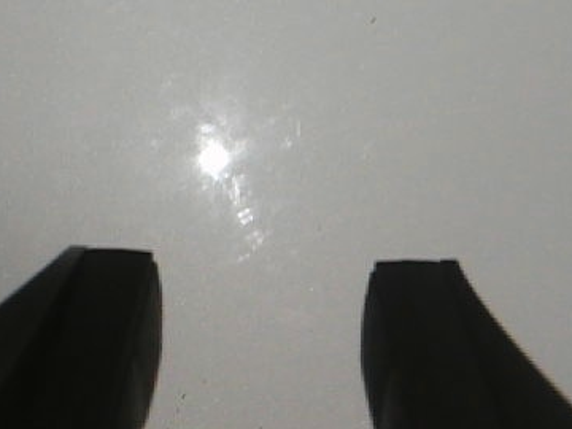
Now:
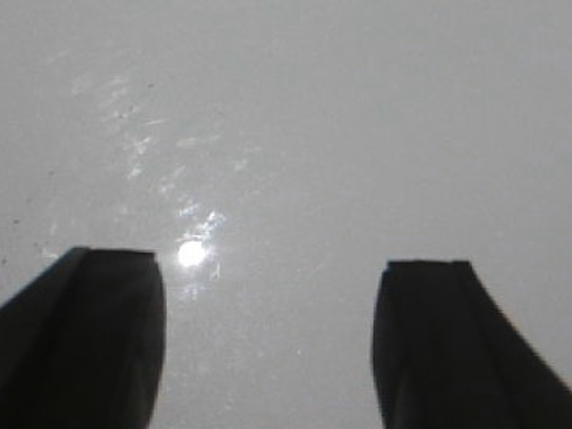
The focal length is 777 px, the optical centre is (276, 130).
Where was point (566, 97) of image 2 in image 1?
out of view
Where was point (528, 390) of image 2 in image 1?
on the gripper
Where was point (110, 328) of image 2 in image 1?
on the gripper
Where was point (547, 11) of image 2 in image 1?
out of view
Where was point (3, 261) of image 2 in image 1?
out of view
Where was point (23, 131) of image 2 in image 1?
out of view
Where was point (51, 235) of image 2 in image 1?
out of view
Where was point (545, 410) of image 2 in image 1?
on the gripper
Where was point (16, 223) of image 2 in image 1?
out of view
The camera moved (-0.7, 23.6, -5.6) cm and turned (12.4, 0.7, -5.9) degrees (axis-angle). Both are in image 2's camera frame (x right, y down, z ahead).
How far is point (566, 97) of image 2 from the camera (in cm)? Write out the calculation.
Match in image 1: out of view, so can't triangulate
Estimated depth ≈ 40.6 cm
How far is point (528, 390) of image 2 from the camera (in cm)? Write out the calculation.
Match in image 1: it moves with the camera, so can't triangulate
Estimated depth ≈ 8.6 cm
